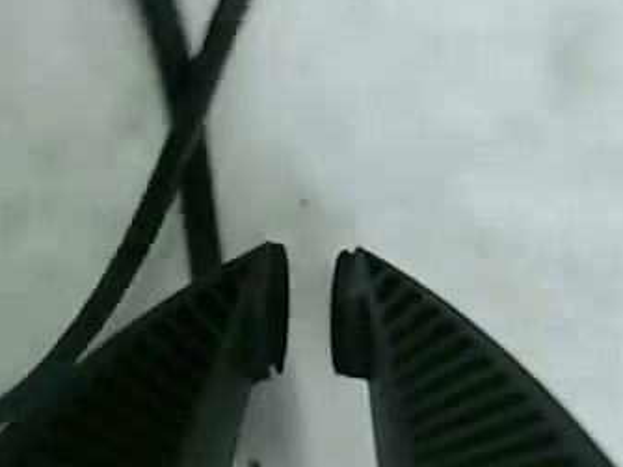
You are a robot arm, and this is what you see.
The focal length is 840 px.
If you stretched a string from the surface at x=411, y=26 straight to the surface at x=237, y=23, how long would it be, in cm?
3 cm
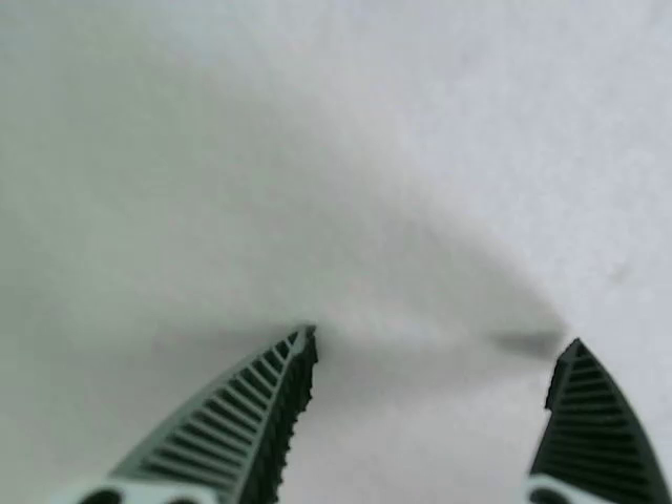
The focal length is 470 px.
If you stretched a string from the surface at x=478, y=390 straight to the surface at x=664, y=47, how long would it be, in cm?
9 cm
